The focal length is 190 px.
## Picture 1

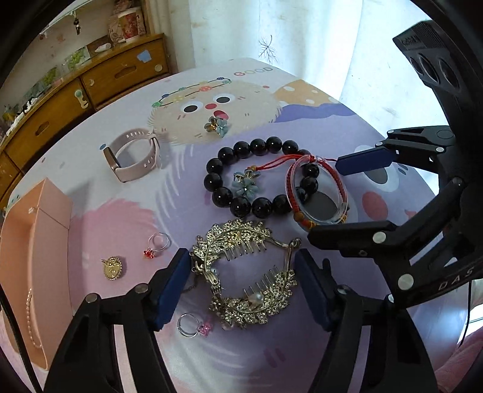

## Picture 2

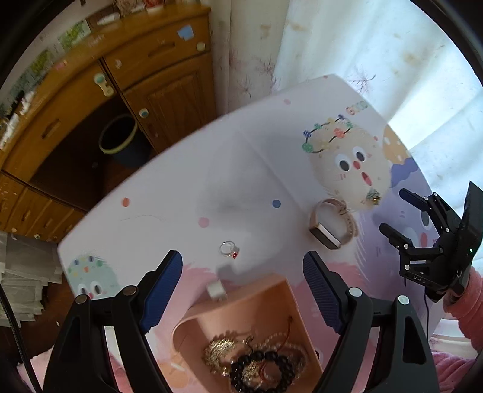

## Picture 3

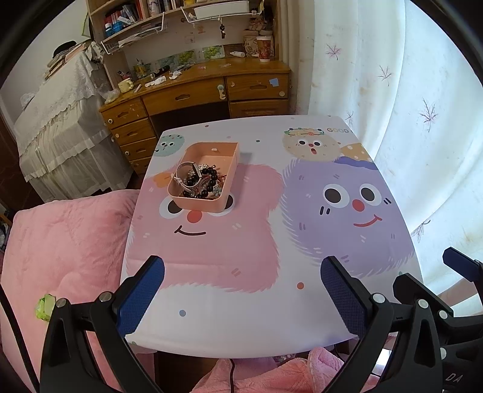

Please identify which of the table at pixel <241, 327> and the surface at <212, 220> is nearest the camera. the table at pixel <241, 327>
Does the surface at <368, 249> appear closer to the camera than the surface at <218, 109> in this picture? yes
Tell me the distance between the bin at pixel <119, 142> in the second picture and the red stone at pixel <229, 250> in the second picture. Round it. about 0.85 m
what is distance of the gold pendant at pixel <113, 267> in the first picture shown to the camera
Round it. about 0.11 m
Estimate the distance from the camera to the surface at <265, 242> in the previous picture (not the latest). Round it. about 0.22 m
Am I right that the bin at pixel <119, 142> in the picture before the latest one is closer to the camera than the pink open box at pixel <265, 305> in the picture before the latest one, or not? no
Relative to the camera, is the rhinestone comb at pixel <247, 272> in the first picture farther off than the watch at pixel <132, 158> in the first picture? no
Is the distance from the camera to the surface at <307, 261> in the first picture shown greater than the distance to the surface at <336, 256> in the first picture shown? no
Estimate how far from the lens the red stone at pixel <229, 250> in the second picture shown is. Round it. about 0.21 m
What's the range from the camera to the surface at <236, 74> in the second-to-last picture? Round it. about 0.50 m
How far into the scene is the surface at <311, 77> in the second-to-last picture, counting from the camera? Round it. about 0.34 m
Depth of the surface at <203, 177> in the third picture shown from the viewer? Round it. about 0.41 m
